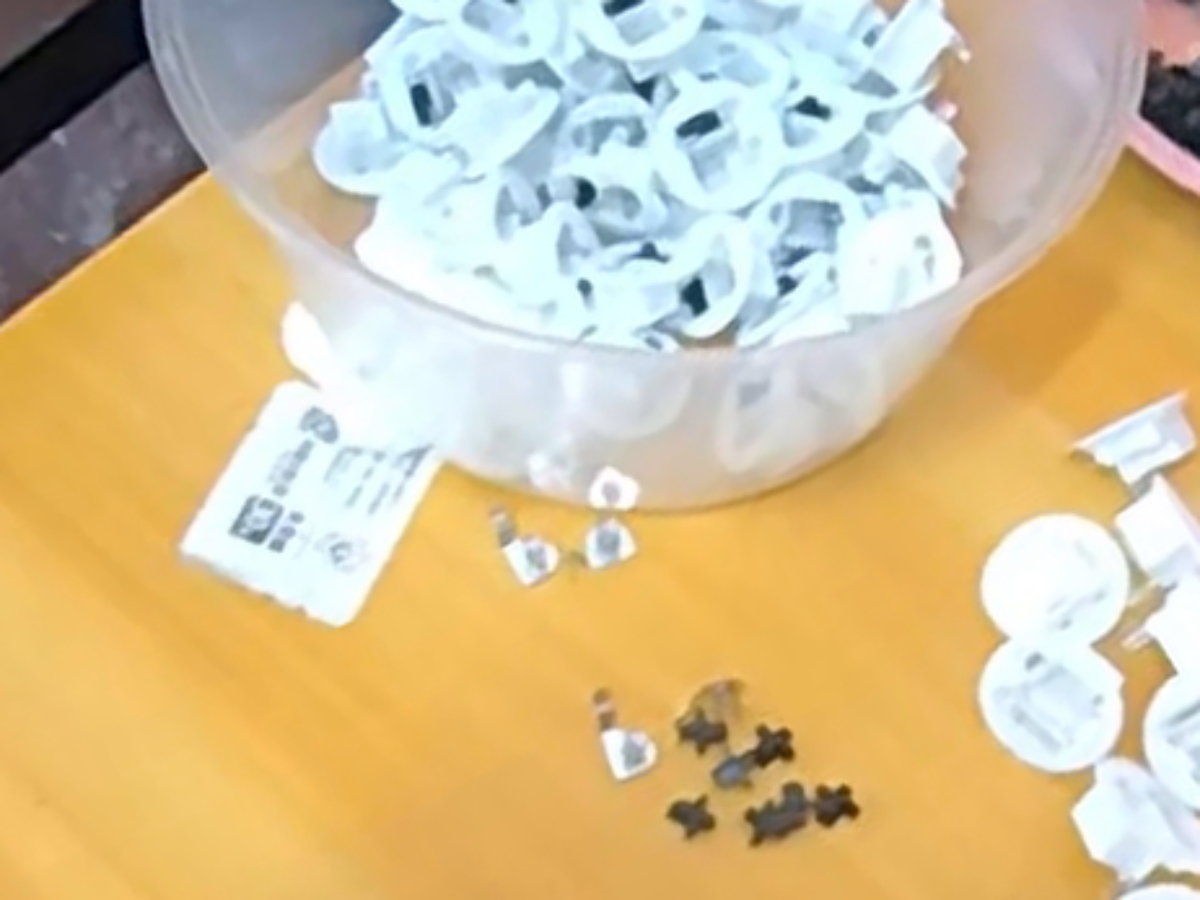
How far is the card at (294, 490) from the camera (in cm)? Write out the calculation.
Endpoints: (320, 391), (216, 577)
Real span ≈ 5.4 cm
Span in the image = √((320 - 216)² + (577 - 391)²) = 213 px
Focal length ≈ 1840 px
Depth = focal length × real span / span in the image = 1840 × 5.4 / 213 = 46.6 cm
